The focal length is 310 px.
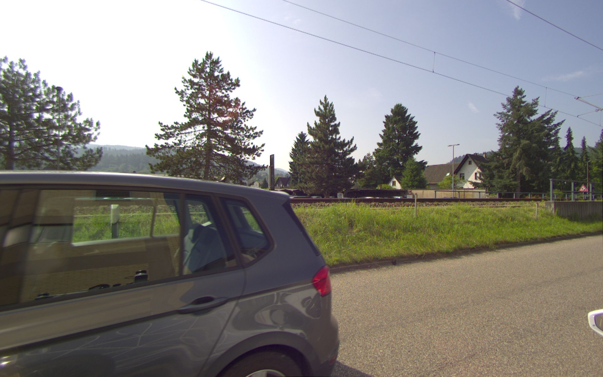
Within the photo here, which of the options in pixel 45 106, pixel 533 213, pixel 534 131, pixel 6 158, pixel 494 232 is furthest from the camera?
pixel 534 131

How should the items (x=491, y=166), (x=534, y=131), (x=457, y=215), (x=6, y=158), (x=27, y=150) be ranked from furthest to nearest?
(x=491, y=166) > (x=534, y=131) > (x=27, y=150) > (x=6, y=158) > (x=457, y=215)

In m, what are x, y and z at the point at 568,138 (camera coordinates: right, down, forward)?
(55.49, -10.62, 64.86)

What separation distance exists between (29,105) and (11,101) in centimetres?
82

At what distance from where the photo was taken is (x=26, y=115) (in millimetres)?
16857

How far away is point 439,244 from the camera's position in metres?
7.64

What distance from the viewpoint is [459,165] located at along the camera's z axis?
65413mm

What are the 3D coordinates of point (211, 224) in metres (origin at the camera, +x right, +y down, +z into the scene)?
(-0.60, 0.21, 2.01)

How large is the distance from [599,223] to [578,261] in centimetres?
866

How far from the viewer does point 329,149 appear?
2829 cm

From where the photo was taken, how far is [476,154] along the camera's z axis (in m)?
65.0

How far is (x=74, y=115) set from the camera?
21.4m

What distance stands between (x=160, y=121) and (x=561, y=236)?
2402cm

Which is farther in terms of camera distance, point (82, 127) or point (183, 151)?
point (183, 151)

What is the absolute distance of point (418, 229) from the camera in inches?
327

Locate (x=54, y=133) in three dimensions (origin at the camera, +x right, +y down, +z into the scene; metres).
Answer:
(-16.02, -3.51, 19.88)

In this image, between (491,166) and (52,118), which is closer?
(52,118)

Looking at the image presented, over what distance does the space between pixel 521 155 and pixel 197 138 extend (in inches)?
1885

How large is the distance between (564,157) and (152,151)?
3085 inches

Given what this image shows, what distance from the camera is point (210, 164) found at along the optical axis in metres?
23.8

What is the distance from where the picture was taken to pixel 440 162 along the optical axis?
72.5 metres

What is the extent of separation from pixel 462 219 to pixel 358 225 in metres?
9.06
